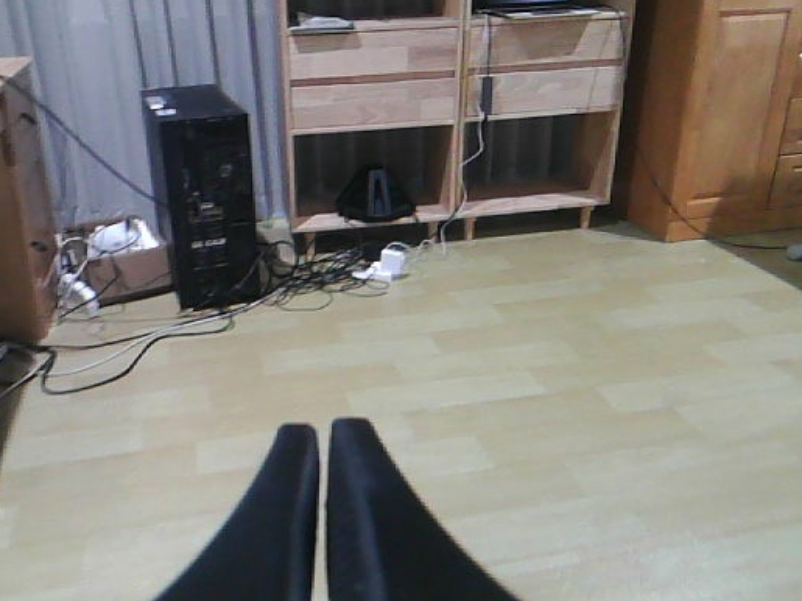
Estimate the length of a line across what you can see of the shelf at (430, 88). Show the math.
Real size ~ 114.9 cm
Endpoints: (285, 88), (623, 88)
Size in the image = 623 - 285 = 338 px
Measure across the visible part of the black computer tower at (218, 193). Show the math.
Real size ~ 25.1 cm
Endpoints: (165, 201), (253, 188)
Size in the image = sqrt((253 - 165)**2 + (201 - 188)**2) = 89 px
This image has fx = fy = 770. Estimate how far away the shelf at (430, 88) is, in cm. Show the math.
Distance = focal length * real size / size in the image = 770 * 114.9 / 338 = 261.8 cm
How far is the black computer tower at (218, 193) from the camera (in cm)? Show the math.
Distance = focal length * real size / size in the image = 770 * 25.1 / 89 = 217.2 cm
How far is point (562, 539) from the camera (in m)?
1.409
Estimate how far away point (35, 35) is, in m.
2.613
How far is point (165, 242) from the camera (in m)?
2.420
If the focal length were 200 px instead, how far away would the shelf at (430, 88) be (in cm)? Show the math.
Distance = focal length * real size / size in the image = 200 * 114.9 / 338 = 68.0 cm
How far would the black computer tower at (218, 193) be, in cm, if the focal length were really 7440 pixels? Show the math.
Distance = focal length * real size / size in the image = 7440 * 25.1 / 89 = 2098.2 cm
